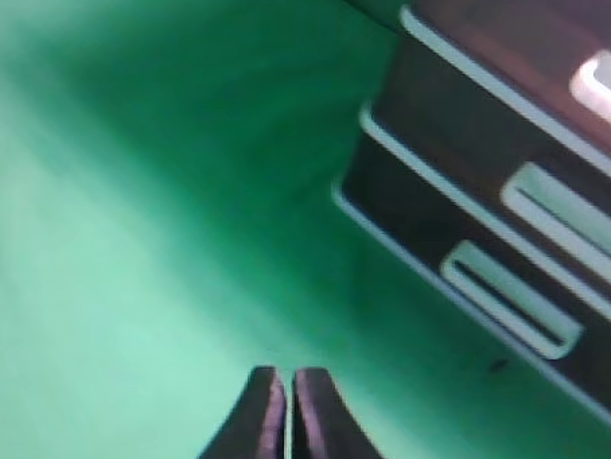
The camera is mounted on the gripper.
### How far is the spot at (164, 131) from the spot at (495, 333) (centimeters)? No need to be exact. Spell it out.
Thirty-two centimetres.

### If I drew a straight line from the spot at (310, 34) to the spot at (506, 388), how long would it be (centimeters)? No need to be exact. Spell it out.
Thirty-nine centimetres.

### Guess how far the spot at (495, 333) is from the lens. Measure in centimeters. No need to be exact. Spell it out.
Fifty-one centimetres.

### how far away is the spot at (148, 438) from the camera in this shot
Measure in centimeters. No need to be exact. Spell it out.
Forty-four centimetres.

